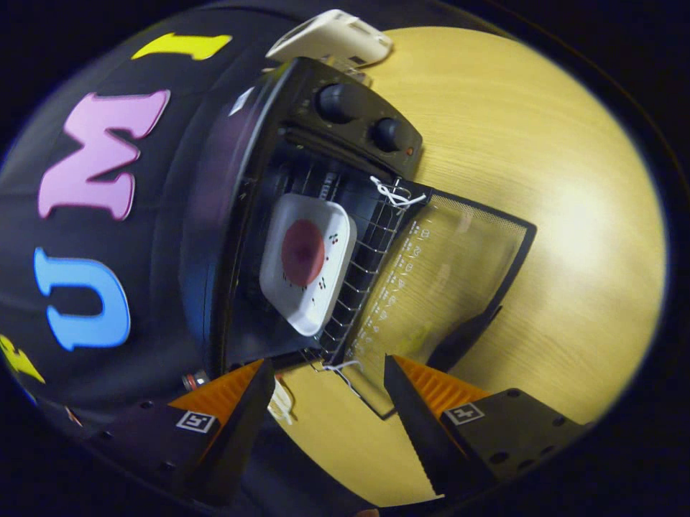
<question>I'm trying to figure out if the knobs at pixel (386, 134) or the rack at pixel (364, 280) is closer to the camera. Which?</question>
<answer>knobs</answer>
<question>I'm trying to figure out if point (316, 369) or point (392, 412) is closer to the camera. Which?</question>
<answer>point (392, 412)</answer>
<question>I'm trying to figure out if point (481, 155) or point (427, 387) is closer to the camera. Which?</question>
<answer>point (427, 387)</answer>
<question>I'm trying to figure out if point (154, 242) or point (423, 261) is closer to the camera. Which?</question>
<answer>point (423, 261)</answer>
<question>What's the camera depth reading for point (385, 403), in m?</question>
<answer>0.209</answer>
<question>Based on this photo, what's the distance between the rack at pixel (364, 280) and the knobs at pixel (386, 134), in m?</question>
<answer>0.154</answer>
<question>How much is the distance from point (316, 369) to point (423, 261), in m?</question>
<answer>0.212</answer>
